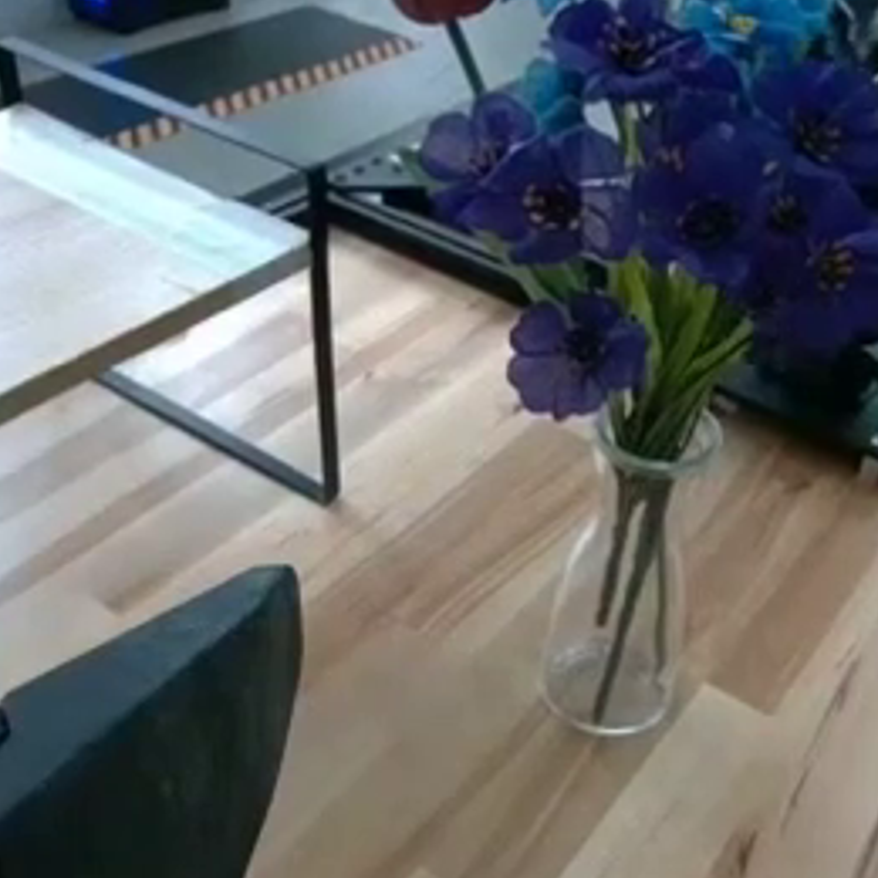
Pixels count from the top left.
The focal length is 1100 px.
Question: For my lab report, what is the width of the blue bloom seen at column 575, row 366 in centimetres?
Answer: 3.6 cm

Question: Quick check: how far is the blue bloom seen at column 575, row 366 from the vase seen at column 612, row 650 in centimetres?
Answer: 20.2 cm

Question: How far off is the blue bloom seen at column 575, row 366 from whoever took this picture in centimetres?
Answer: 27.7 cm

